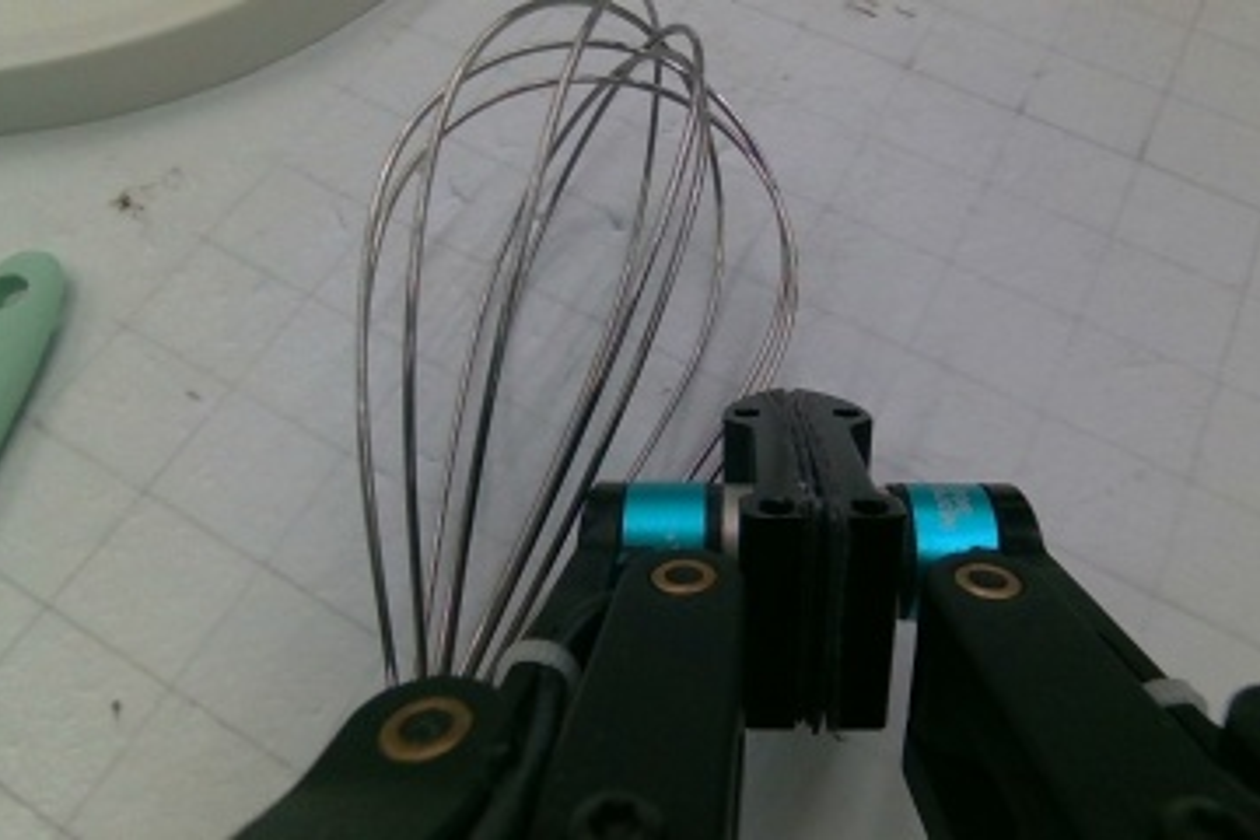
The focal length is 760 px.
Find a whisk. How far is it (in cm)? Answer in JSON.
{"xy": [533, 341], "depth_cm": 12.7}
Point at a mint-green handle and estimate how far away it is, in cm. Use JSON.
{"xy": [19, 292], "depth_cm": 12.6}
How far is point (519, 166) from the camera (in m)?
0.14
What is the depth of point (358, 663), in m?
0.11
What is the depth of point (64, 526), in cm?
11.5
